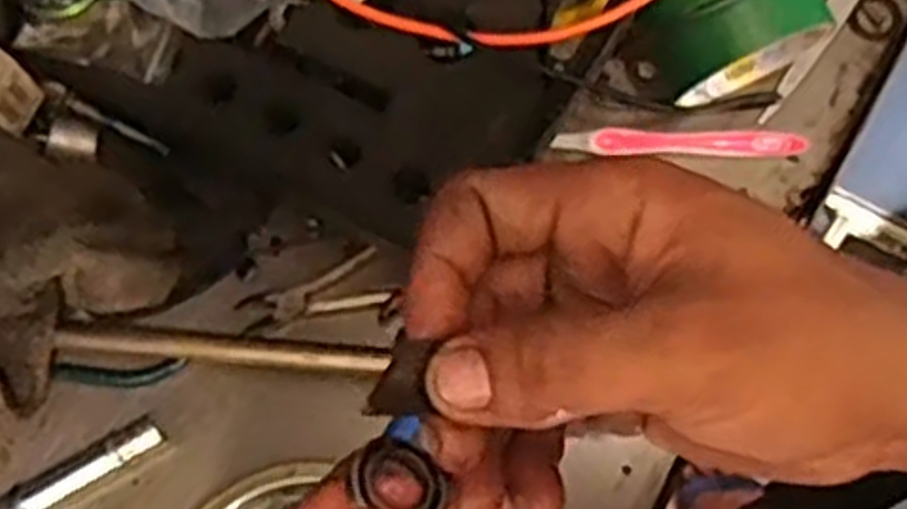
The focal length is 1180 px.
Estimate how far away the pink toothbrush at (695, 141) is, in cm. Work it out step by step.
Edge pixels: (551, 141), (810, 144)
Physical span across the line of sight ≈ 13.3 cm
Apparent span = √((810 − 551)² + (144 − 141)²) = 259 px
Distance = focal length × physical span / apparent span = 1180 × 13.3 / 259 = 60.6 cm
